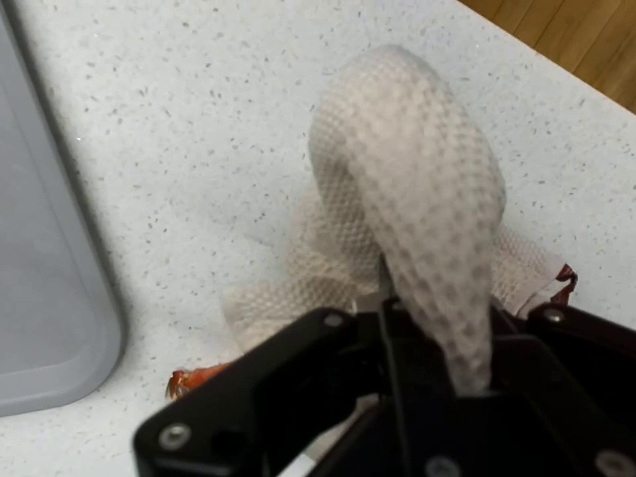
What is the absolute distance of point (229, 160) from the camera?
262 millimetres

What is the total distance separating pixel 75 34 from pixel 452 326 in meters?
0.224

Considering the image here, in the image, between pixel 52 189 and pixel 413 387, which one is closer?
pixel 413 387

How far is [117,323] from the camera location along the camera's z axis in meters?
0.278

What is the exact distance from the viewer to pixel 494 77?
0.831 ft

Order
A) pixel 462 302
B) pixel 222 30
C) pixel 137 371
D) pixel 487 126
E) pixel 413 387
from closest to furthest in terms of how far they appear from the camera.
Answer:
1. pixel 413 387
2. pixel 462 302
3. pixel 222 30
4. pixel 487 126
5. pixel 137 371

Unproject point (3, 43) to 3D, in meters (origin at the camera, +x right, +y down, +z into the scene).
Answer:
(-0.140, -0.087, 0.216)

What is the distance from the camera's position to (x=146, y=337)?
30.2 cm

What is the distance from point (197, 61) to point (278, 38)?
0.042 meters

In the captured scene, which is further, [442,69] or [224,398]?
[442,69]

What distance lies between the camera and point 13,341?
0.293 meters

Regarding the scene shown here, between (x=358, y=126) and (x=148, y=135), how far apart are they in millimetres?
156

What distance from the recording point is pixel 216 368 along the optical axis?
309 mm

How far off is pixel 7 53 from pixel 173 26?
2.92 inches

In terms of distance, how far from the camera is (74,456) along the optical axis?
335 mm

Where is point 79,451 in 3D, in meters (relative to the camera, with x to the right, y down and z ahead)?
(-0.163, 0.145, 0.333)

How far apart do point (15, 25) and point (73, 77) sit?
3.2cm

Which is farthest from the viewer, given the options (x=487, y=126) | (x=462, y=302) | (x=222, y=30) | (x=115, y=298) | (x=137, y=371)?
(x=137, y=371)

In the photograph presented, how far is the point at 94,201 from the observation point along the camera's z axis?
266mm

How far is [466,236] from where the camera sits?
0.123 m

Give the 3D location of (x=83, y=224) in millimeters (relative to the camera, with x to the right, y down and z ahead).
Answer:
(-123, -8, 255)

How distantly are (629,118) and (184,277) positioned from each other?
26.9 centimetres

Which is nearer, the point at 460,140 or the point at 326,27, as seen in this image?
the point at 460,140
